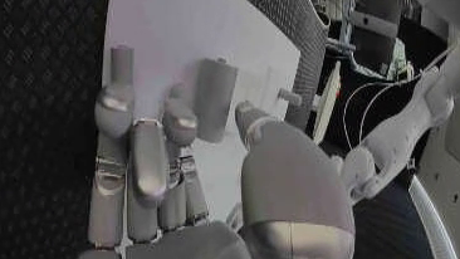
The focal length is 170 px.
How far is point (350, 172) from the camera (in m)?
0.304
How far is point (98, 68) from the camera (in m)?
0.097
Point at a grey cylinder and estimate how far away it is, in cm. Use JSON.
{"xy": [215, 84], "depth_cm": 14.7}
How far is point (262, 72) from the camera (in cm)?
24.0
